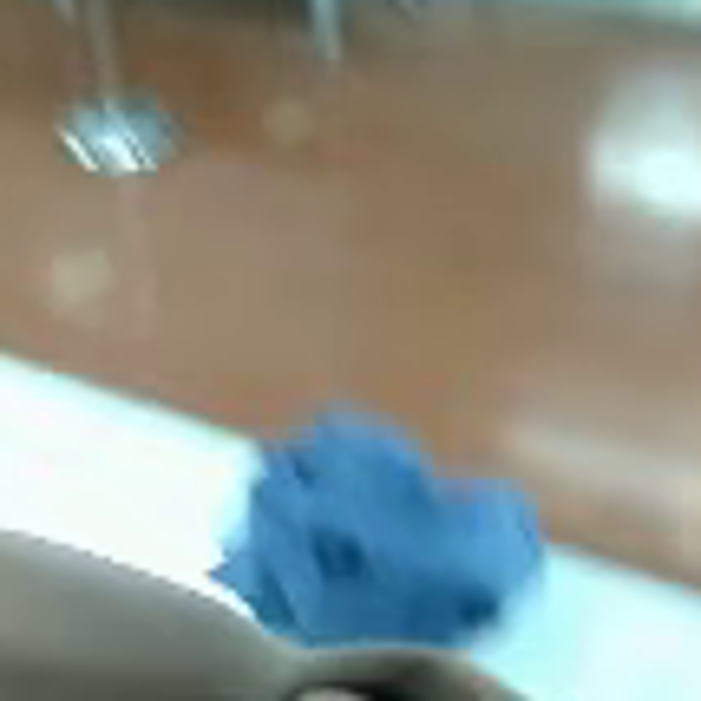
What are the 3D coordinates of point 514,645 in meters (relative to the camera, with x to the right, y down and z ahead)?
(0.096, 0.174, 0.881)

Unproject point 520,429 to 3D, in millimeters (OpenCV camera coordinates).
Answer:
(115, 54, 1024)

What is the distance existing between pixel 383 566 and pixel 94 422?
0.31 m

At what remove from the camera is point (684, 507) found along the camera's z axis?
3.130ft

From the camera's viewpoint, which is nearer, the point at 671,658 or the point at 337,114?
the point at 671,658

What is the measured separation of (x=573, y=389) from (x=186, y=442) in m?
0.27

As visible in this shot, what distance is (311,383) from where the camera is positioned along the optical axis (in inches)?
42.68

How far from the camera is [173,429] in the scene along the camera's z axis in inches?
41.30

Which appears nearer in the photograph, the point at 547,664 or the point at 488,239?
the point at 547,664

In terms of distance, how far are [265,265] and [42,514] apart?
30.4 cm

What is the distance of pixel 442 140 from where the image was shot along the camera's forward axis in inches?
51.91

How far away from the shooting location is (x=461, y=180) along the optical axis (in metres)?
1.27

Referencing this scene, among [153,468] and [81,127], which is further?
[81,127]

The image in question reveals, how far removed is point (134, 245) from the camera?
1.25 m

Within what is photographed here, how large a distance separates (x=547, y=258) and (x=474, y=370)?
0.462 feet

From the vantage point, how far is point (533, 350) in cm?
108.8

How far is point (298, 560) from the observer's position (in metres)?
0.85

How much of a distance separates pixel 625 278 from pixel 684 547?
0.28 m

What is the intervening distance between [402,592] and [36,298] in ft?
1.59

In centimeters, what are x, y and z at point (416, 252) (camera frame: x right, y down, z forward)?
(5.1, -7.7, 119.7)

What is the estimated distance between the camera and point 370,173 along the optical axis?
4.235ft
